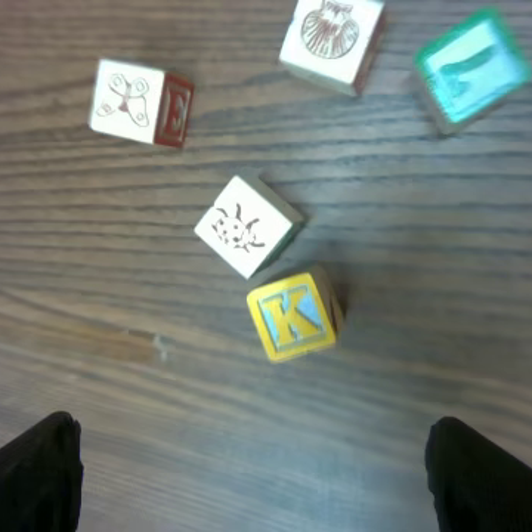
**In centimetres, how far is the ladybird drawing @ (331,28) from the fingertips along x, y and z, given camera axes x right, y forward, z up? Positive values mean it lies in that axis's positive direction from the fingertips.**
(2.4, 7.7, 11.9)

